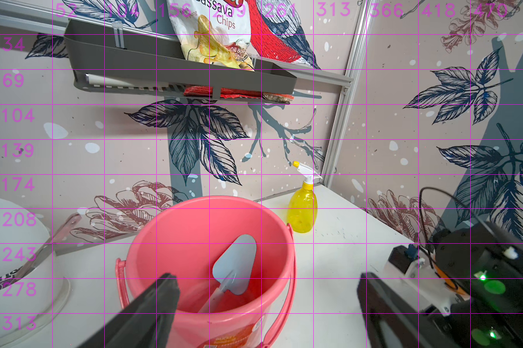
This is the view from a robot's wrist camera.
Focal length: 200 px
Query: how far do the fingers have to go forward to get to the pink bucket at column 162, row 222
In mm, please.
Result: 165 millimeters
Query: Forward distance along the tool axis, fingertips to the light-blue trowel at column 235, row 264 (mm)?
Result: 181 millimeters
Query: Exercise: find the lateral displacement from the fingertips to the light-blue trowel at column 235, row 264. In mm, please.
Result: left: 61 millimeters
